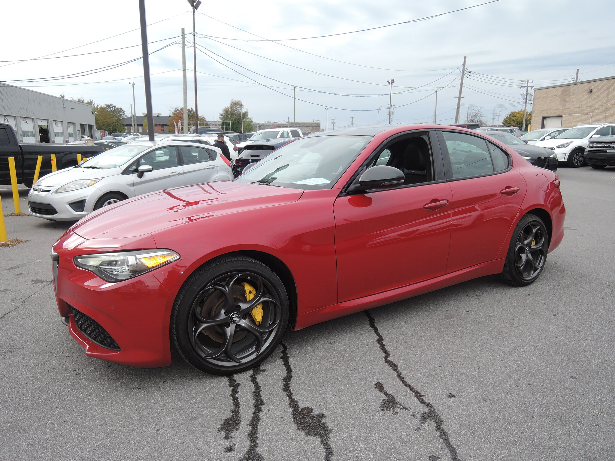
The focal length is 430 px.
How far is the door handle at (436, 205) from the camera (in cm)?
296.7
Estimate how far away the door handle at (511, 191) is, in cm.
348.6
